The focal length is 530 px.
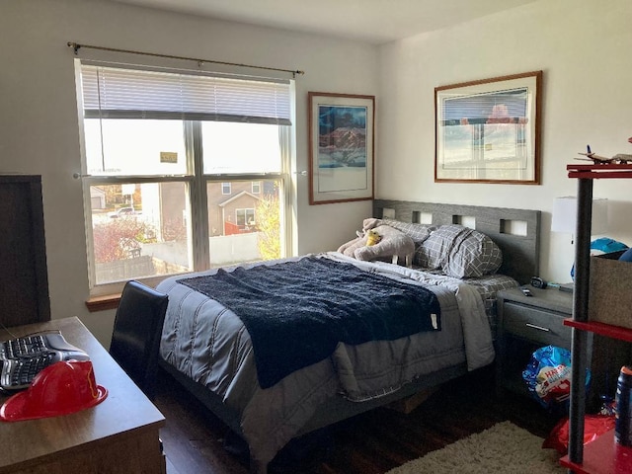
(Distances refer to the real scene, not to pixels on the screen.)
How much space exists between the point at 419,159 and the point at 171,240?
6.74 ft

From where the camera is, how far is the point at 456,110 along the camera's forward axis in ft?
12.8

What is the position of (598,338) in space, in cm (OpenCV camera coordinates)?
(144, 51, 267)

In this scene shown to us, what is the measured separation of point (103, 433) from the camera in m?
1.31

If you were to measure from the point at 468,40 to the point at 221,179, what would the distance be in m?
2.07

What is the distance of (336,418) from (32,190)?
169 centimetres

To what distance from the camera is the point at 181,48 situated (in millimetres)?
3596

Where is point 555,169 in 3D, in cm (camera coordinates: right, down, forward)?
(153, -43, 336)

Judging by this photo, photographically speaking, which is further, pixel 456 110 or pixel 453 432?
pixel 456 110

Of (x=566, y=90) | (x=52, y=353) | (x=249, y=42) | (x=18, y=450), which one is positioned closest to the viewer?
(x=18, y=450)

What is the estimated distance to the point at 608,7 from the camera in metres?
3.00

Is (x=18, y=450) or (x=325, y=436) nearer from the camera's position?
(x=18, y=450)

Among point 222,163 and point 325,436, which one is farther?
point 222,163

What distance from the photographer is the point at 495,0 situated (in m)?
3.34

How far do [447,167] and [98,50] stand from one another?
8.41 feet

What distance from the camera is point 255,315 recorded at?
100.0 inches

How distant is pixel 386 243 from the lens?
151 inches

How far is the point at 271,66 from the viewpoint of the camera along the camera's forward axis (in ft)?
13.1

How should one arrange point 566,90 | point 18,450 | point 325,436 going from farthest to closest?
1. point 566,90
2. point 325,436
3. point 18,450

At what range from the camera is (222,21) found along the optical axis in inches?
147

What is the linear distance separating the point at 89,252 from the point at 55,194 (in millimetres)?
431

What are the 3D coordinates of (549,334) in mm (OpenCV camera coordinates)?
(1281, 534, 2887)

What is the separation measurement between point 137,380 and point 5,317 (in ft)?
1.98
